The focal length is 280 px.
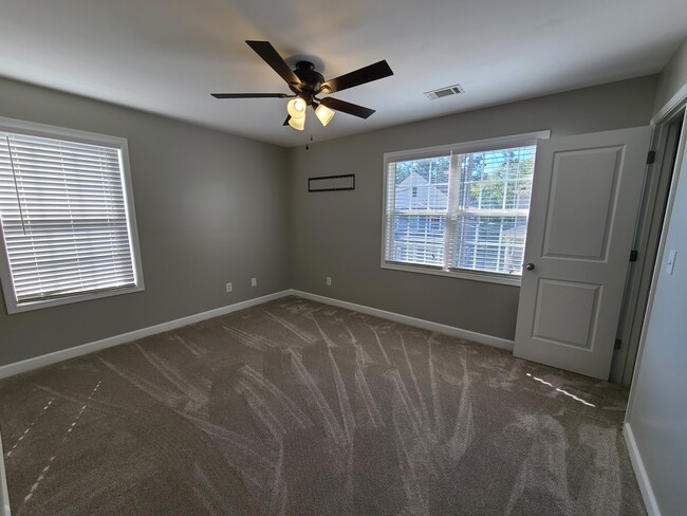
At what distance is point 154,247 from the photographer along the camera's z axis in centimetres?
317

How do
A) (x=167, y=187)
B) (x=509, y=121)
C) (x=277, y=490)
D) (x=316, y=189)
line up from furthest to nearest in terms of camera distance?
(x=316, y=189), (x=167, y=187), (x=509, y=121), (x=277, y=490)

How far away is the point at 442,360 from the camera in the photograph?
270 cm

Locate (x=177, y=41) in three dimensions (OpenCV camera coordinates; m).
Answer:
(-1.04, -1.35, 1.72)

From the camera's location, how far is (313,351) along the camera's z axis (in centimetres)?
285

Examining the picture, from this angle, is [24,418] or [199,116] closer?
[24,418]

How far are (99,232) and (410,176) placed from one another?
11.3 ft

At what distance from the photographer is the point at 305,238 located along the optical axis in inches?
177

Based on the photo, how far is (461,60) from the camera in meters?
1.94

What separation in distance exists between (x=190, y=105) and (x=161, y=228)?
4.59ft

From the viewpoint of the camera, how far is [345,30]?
1623mm

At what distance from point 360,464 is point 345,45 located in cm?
254

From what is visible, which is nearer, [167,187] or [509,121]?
[509,121]

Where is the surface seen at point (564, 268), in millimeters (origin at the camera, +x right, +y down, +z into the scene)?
(1956, 89, 2439)

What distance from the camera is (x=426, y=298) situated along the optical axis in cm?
340

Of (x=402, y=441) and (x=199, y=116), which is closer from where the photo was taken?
(x=402, y=441)

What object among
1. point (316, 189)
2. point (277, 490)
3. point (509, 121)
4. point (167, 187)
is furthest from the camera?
point (316, 189)

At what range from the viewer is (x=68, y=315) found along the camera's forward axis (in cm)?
265

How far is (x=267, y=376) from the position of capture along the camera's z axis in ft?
7.91

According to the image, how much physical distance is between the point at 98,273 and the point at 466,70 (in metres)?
3.84

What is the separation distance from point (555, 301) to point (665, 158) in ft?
4.30

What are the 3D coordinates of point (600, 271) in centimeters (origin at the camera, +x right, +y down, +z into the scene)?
(214, 11, 230)

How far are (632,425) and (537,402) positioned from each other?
503 mm
